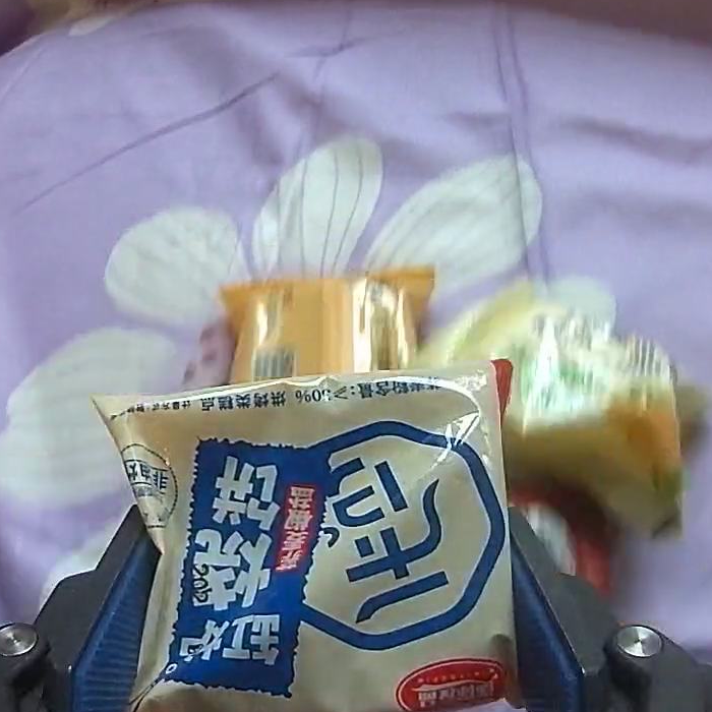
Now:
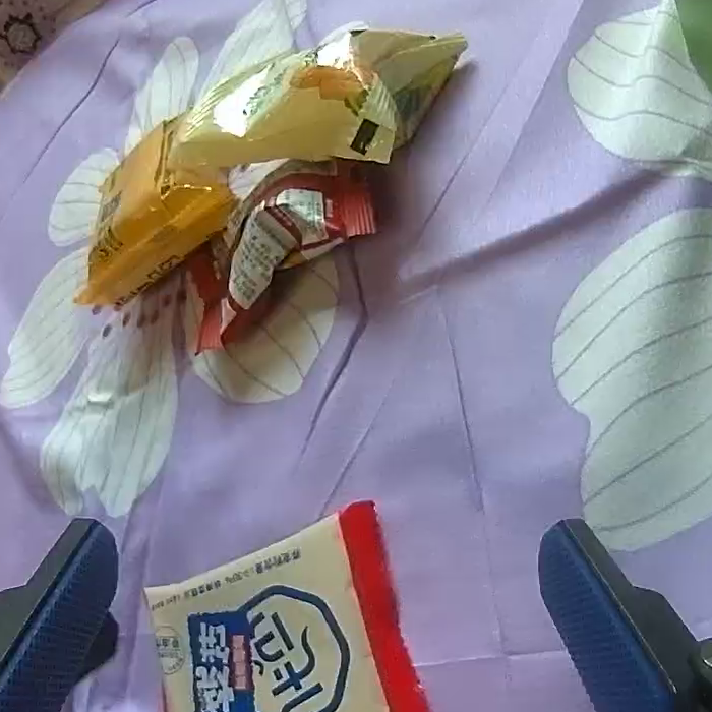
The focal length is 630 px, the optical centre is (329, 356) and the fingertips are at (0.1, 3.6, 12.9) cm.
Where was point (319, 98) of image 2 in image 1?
[623, 442]
